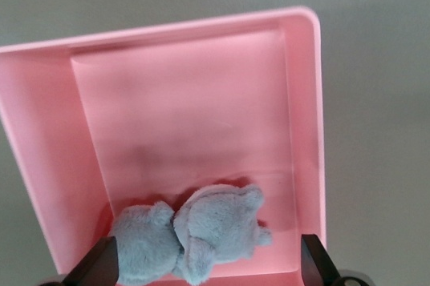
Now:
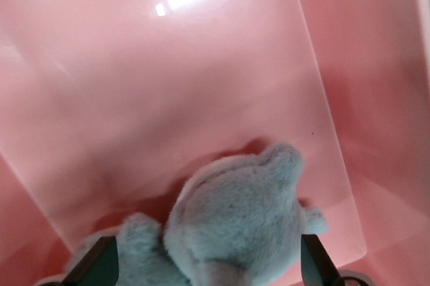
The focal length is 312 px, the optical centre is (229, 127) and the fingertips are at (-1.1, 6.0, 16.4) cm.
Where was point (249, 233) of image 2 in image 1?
[221, 230]
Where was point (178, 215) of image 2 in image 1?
[186, 209]
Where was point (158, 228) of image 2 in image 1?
[172, 213]
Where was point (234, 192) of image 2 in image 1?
[220, 206]
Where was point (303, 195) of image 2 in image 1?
[263, 219]
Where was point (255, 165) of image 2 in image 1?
[236, 194]
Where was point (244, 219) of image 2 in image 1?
[220, 222]
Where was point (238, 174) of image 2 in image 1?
[225, 197]
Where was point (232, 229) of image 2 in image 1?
[213, 225]
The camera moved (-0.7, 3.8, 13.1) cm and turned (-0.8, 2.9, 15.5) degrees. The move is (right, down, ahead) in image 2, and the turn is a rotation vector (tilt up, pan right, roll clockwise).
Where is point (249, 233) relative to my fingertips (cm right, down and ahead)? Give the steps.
In image 1: (221, 230)
Lens distortion: small
With the camera's turn undone = (221, 230) rotated by (0.8, -2.9, -15.5) degrees = (233, 226)
Shift in x = 233 - 249 = -16 px
Pixels from centre = 233 - 229 = 4 px
Depth = (focal length × move right - pixels from centre × move ahead) / shift = (312 × (-0.7) - 4 × 13.1) / (-16) = (-218.4 - 52.4) / (-16) = -270.8 / (-16) = 16.9 cm
Right of the camera = (x - centre x) × depth / focal length = (249 - 229) × 16.9 / 312 = 1.1 cm
Down from the camera = (y - centre y) × depth / focal length = (233 - 127) × 16.9 / 312 = 5.7 cm
Offset = (right, down, depth) - fingertips = (1.1, 5.7, 16.9) - (-1.1, 6.0, 16.4) = (2.2, -0.3, 0.5) cm
Would the fingertips close on that exact spot? maybe
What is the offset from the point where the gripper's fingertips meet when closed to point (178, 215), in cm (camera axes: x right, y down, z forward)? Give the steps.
In image 1: (186, 209)
Lens distortion: small
With the camera's turn undone = (186, 209) rotated by (0.8, -2.9, -15.5) degrees = (193, 216)
Shift in x = 193 - 178 = 15 px
Pixels from centre = 193 - 229 = -36 px
Depth = (focal length × move right - pixels from centre × move ahead) / shift = (312 × (-0.7) - (-36) × 13.1) / 15 = (-218.4 - (-471.6)) / 15 = 253.2 / 15 = 16.9 cm
Right of the camera = (x - centre x) × depth / focal length = (178 - 229) × 16.9 / 312 = -2.8 cm
Down from the camera = (y - centre y) × depth / focal length = (215 - 127) × 16.9 / 312 = 4.8 cm
Offset = (right, down, depth) - fingertips = (-2.8, 4.8, 16.9) - (-1.1, 6.0, 16.4) = (-1.7, -1.2, 0.5) cm
Would the fingertips close on that exact spot? maybe
